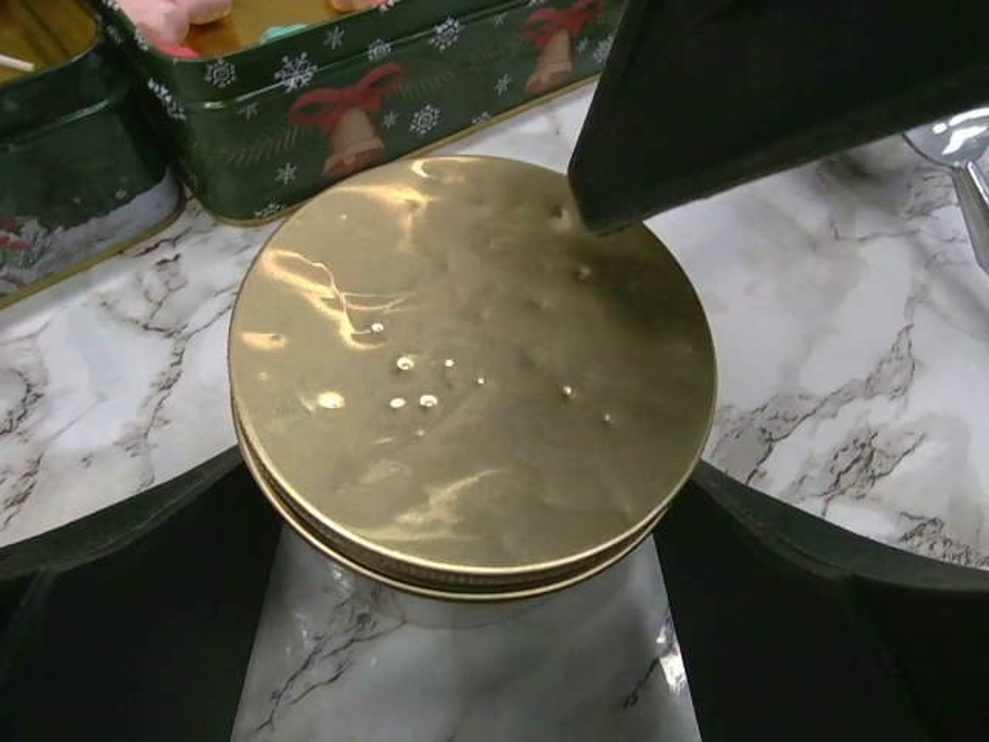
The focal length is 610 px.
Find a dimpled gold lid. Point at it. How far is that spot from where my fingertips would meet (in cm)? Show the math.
Where the fingertips would meet: at (472, 455), depth ≈ 14.9 cm
Dimpled gold lid: at (472, 379), depth ≈ 9.5 cm
Forward = object depth − fingertip depth = 9.5 − 14.9 = -5.4 cm
Right of the fingertips ≈ 0.2 cm
Down from the fingertips ≈ -1.9 cm
Total distance = √(forward² + right² + down²) = √((-5.4)² + 0.2² + (-1.9)²) = 5.7 cm
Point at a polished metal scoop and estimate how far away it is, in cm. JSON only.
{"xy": [952, 142], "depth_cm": 21.1}
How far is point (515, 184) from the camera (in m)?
0.12
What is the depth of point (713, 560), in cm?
10.1
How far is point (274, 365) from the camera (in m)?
0.09
